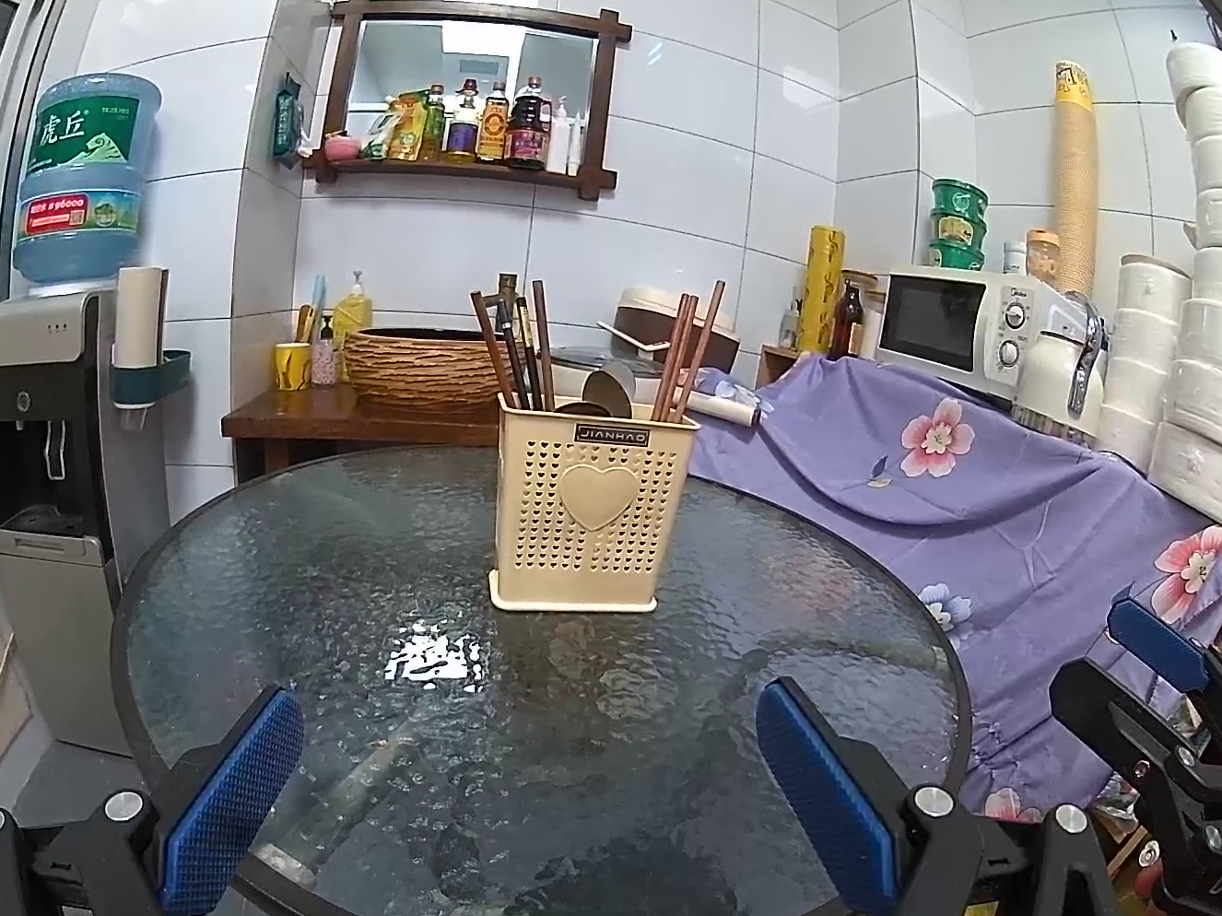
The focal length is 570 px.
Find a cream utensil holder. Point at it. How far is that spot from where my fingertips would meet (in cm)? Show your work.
Where the fingertips would meet: at (531, 670), depth ≈ 13.1 cm
Cream utensil holder: at (593, 517), depth ≈ 40.9 cm
Forward = object depth − fingertip depth = 40.9 − 13.1 = 27.8 cm
Right of the fingertips ≈ 4.5 cm
Down from the fingertips ≈ -3.9 cm
Straight-line distance = √(forward² + right² + down²) = √(27.8² + 4.5² + (-3.9)²) = 28.4 cm
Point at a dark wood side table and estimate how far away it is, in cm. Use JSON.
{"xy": [312, 416], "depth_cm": 97.3}
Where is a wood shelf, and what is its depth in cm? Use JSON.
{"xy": [459, 170], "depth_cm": 115.2}
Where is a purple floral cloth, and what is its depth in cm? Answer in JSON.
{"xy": [994, 503], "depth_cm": 65.3}
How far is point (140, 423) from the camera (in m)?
0.786
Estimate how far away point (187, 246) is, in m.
0.843
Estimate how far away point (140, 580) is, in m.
0.396
